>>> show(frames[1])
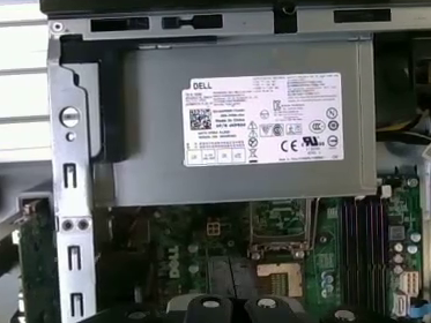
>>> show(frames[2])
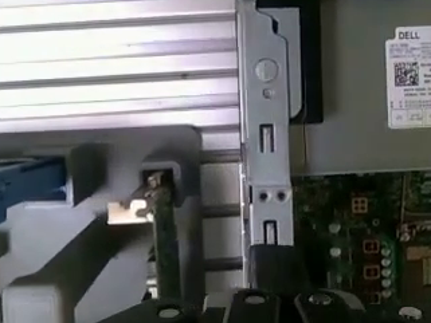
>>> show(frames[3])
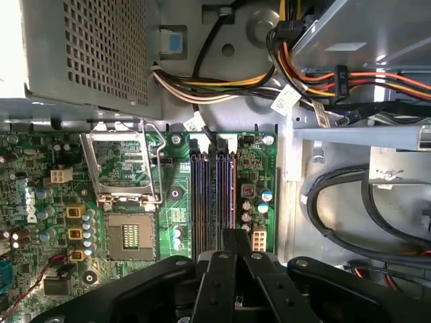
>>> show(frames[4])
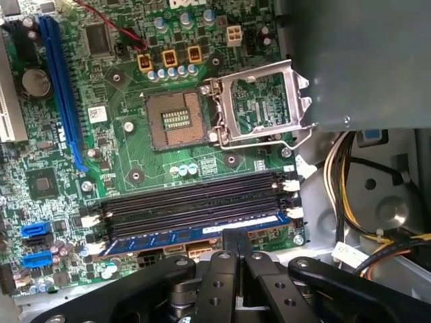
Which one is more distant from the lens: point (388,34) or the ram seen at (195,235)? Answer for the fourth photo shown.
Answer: the ram seen at (195,235)
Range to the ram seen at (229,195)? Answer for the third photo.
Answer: 20.8 centimetres
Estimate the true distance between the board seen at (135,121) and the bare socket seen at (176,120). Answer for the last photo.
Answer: 3.1 centimetres
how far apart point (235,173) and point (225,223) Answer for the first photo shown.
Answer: 15.1 centimetres
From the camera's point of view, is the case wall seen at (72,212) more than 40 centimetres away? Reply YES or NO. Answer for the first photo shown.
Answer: NO
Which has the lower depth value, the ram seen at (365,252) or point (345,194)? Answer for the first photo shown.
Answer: point (345,194)
